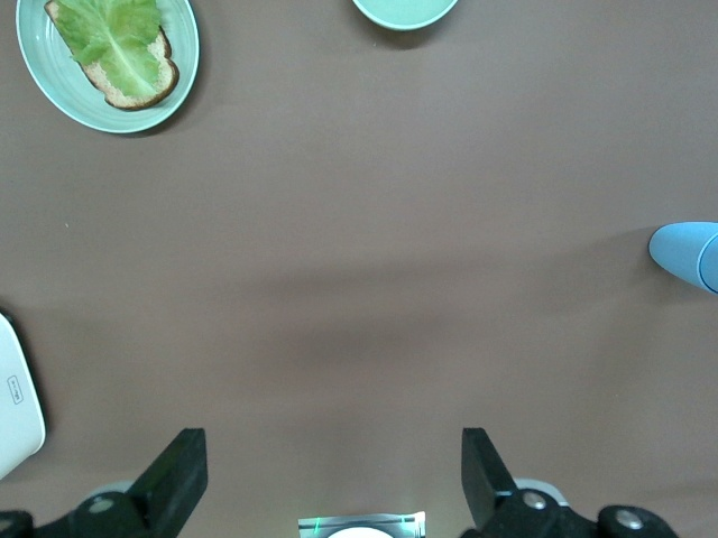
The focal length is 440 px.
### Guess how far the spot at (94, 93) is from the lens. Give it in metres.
About 0.510 m

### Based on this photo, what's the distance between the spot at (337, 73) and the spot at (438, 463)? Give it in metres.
About 0.549 m

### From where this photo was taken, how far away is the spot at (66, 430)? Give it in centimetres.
About 62.6 cm

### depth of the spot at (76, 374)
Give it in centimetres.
About 60.4 cm

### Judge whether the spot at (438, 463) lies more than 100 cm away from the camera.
Nope

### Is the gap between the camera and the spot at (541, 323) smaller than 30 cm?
Nope

